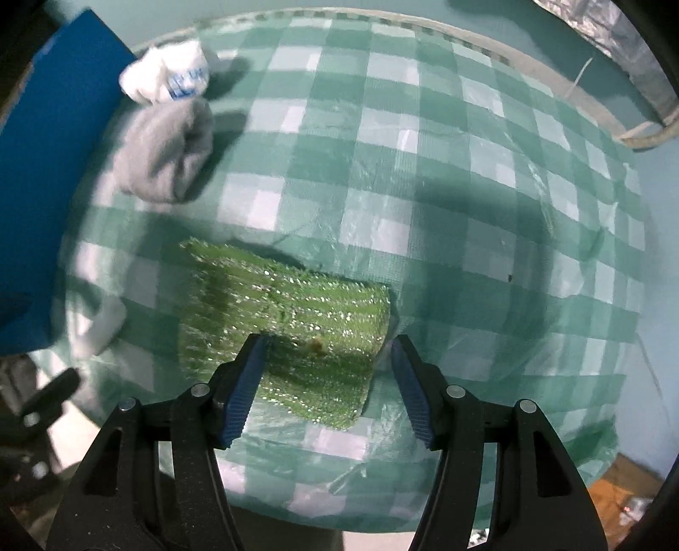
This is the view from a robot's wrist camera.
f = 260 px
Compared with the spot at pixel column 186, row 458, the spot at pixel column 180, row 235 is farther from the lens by 4 inches.
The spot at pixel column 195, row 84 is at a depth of 5 inches.
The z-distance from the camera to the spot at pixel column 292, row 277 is 5 inches.
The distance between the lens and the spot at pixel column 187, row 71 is 4 inches.
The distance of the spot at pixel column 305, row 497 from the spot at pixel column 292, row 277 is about 6 inches.
